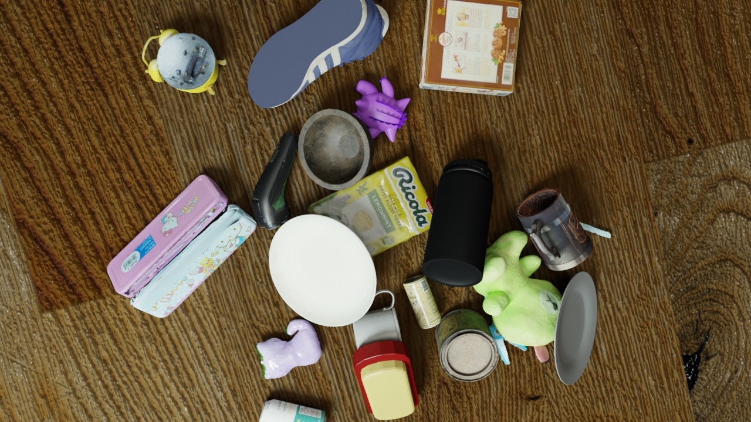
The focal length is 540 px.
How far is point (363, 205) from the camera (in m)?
0.82
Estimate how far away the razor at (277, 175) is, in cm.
83.4
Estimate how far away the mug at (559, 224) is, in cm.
83.4
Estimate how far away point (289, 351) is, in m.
0.84
